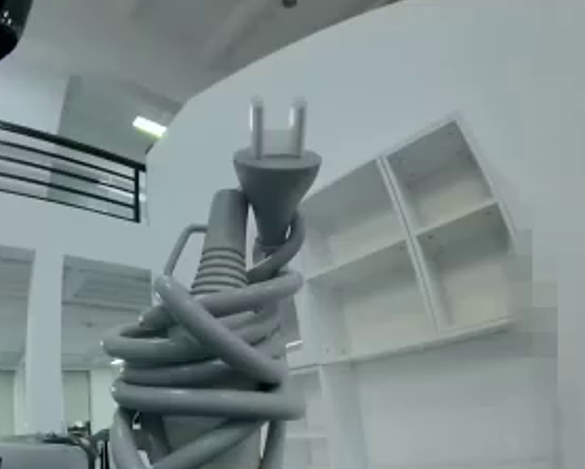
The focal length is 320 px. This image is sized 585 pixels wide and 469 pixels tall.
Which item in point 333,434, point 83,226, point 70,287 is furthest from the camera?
point 70,287

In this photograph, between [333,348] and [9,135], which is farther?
[9,135]

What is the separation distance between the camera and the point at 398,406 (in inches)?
41.64

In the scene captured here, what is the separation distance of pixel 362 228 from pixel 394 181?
0.31 metres

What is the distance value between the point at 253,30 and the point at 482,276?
4.11 metres

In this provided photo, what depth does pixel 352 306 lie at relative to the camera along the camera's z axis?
1291 millimetres

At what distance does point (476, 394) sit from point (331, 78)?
5.056ft

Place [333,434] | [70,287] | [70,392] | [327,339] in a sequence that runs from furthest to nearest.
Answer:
1. [70,392]
2. [70,287]
3. [327,339]
4. [333,434]

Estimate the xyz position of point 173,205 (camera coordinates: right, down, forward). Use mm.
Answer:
(-911, -259, 2411)

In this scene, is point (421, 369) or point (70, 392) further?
point (70, 392)

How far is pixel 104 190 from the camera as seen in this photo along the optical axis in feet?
8.64

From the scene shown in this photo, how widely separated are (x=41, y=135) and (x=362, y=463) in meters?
3.37

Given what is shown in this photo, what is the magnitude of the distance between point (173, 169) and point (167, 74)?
2.05 meters

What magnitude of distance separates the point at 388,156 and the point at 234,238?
1.11 m

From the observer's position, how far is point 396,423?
1.04 metres

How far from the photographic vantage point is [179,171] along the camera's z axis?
246.4 centimetres

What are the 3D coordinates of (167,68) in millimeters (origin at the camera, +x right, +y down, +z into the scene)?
(-1452, -2184, 3797)

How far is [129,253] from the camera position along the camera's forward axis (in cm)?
231.8

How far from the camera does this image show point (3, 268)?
80.92 inches

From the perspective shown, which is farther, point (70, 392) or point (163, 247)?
point (70, 392)

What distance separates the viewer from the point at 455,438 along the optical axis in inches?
35.77

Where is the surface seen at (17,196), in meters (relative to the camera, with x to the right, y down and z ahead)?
(-1.883, -0.392, 1.763)

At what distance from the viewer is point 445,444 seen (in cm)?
91.8
